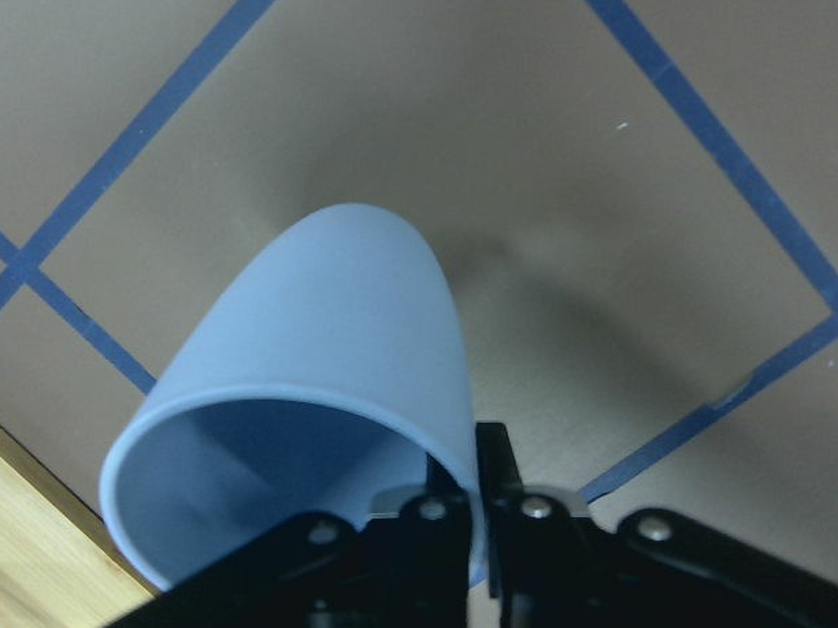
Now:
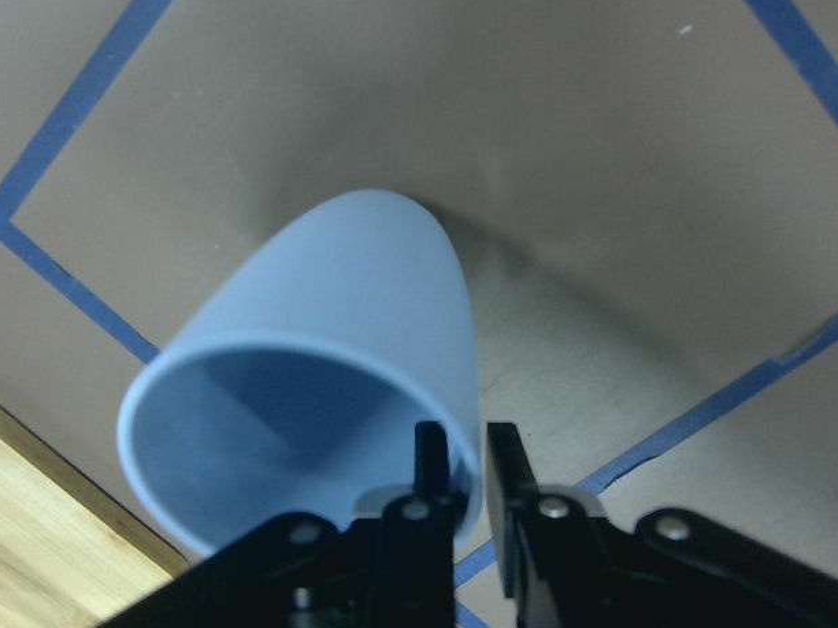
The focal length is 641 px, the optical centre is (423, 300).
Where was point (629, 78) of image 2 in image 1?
[577, 163]
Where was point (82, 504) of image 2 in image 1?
[82, 530]
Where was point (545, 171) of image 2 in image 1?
[508, 237]
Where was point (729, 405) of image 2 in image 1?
[671, 446]
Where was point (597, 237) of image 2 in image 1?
[553, 294]
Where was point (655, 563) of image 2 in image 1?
on the gripper
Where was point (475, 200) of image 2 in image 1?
[449, 260]
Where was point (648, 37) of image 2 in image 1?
[593, 130]
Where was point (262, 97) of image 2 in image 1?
[268, 169]
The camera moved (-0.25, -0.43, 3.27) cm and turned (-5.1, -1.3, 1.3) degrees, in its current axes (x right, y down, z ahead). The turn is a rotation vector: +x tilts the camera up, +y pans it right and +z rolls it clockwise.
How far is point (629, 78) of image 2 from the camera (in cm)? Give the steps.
Same point in image 1: (577, 163)
Lens distortion: small
Corrected for the turn = (577, 163) rotated by (5.1, 1.3, -1.3) degrees = (592, 97)
Shift in x = 592 − 629 = -37 px
Pixels from centre = 592 − 423 = 169 px
Depth = (focal length × move right − pixels from centre × move ahead) / shift = (641 × (-0.25) − 169 × 3.27) / (-37) = (-160.25 − 552.63) / (-37) = -712.88 / (-37) = 19.3 cm
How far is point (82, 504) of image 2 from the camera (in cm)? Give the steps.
Same point in image 1: (82, 530)
Lens distortion: small
Corrected for the turn = (82, 530) rotated by (5.1, 1.3, -1.3) degrees = (114, 472)
Shift in x = 114 − 82 = 32 px
Pixels from centre = 114 − 423 = -309 px
Depth = (focal length × move right − pixels from centre × move ahead) / shift = (641 × (-0.25) − (-309) × 3.27) / 32 = (-160.25 − (-1010.43)) / 32 = 850.18 / 32 = 26.6 cm
